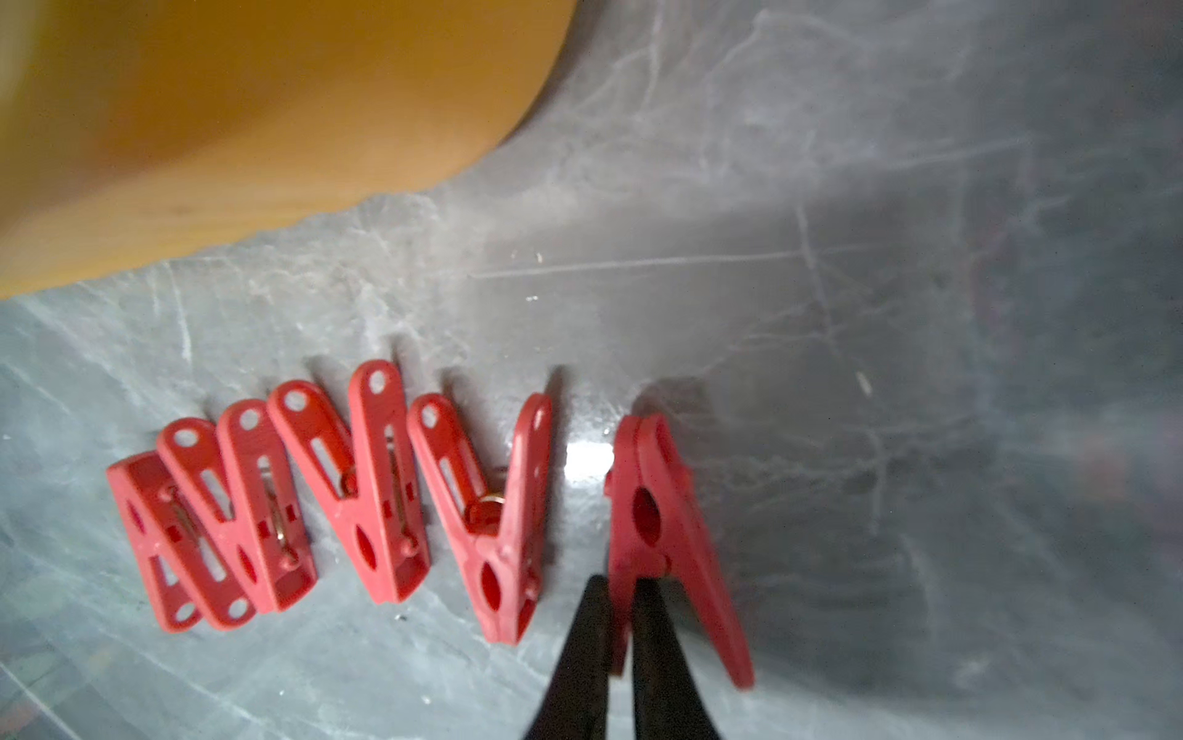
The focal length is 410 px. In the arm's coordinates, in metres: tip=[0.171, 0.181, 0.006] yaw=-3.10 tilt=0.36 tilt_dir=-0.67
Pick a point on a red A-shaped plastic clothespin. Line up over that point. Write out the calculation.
Red A-shaped plastic clothespin: at (359, 473)
Spot straight below the gripper: (608, 598)
Error right in the picture ~ -0.054 m
Error up in the picture ~ 0.027 m
Picture right, in the arm's axes = (cos(yaw), sin(yaw)) = (cos(-3.10), sin(-3.10)) = (-0.999, -0.042)
Picture up, in the arm's axes = (-sin(yaw), cos(yaw)) = (0.042, -0.999)
Move = error right * picture right + error up * picture up = -0.054 * (-0.999, -0.042) + 0.027 * (0.042, -0.999) = (0.055, -0.025) m
New position = tip + move = (0.171, 0.181) + (0.055, -0.025) = (0.226, 0.156) m
Length of the move = sqrt(0.055**2 + (-0.025)**2) = 0.060 m
Lined up before the move (within 0.02 m)? 0.060 >= 0.02, so no
